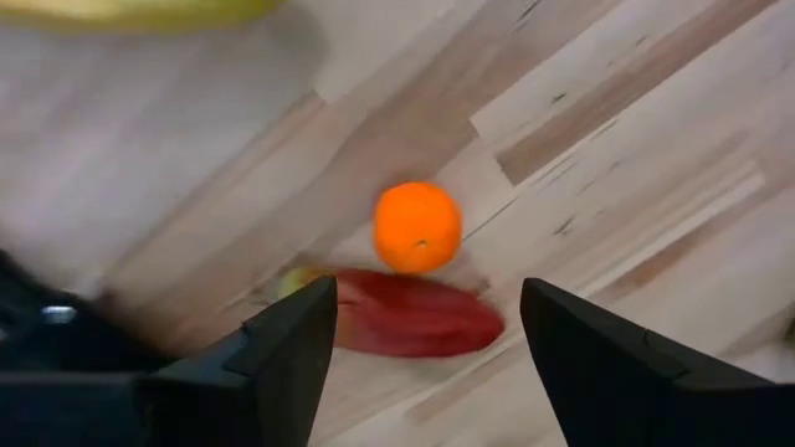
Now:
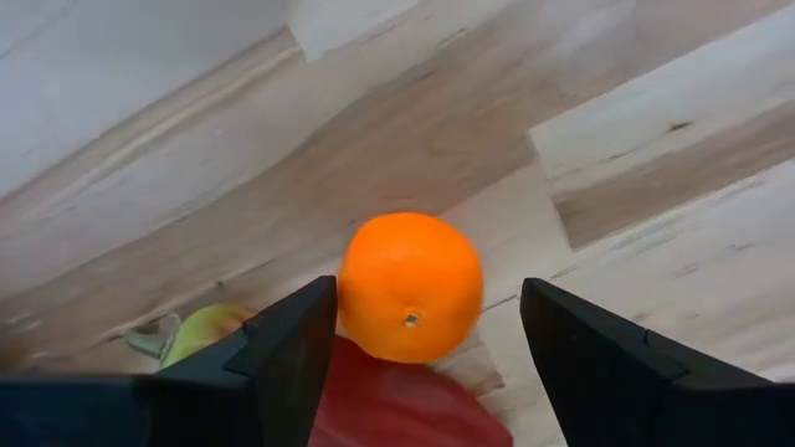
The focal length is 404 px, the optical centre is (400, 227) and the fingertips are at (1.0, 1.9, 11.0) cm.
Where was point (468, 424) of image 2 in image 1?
[473, 313]
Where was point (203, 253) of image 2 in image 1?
[285, 236]
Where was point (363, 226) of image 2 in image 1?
[381, 199]
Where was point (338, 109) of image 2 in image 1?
[352, 130]
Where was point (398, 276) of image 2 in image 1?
[408, 230]
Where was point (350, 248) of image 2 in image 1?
[376, 216]
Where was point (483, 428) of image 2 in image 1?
[482, 314]
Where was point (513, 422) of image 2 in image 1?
[503, 311]
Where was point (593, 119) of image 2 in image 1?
[506, 104]
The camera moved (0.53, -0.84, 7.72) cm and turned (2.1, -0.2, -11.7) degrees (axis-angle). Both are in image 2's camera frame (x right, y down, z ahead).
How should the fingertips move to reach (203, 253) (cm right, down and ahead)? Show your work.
In image 1: (285, 236)
Lens distortion: small
Corrected for the turn = (285, 236) rotated by (-2.1, 0.2, 11.7) degrees = (286, 227)
Parallax in x = 286 - 203 = 83 px
Pixels from centre = 286 - 400 = -114 px
Depth = (focal length · move right - pixels from centre · move ahead) / parallax = (404 · 0.53 - (-114) · 7.72) / 83 = (214.12 - (-880.08)) / 83 = 1094.2 / 83 = 13.2 cm
Right of the camera = (x - centre x) · depth / focal length = (203 - 400) · 13.2 / 404 = -6.4 cm
Down from the camera = (y - centre y) · depth / focal length = (253 - 227) · 13.2 / 404 = 0.8 cm
Offset = (right, down, depth) - fingertips = (-6.4, 0.8, 13.2) - (1.0, 1.9, 11.0) = (-7.4, -1.1, 2.2) cm
Would closing now pinch that exact spot? no
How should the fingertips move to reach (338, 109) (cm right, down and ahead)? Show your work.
In image 1: (352, 130)
Lens distortion: small
Corrected for the turn = (352, 130) rotated by (-2.1, 0.2, 11.7) degrees = (373, 138)
Parallax in x = 373 - 338 = 35 px
Pixels from centre = 373 - 400 = -27 px
Depth = (focal length · move right - pixels from centre · move ahead) / parallax = (404 · 0.53 - (-27) · 7.72) / 35 = (214.12 - (-208.44)) / 35 = 422.56 / 35 = 12.1 cm
Right of the camera = (x - centre x) · depth / focal length = (338 - 400) · 12.1 / 404 = -1.9 cm
Down from the camera = (y - centre y) · depth / focal length = (109 - 227) · 12.1 / 404 = -3.5 cm
Offset = (right, down, depth) - fingertips = (-1.9, -3.5, 12.1) - (1.0, 1.9, 11.0) = (-2.9, -5.4, 1.1) cm
Would closing now pinch that exact spot? no
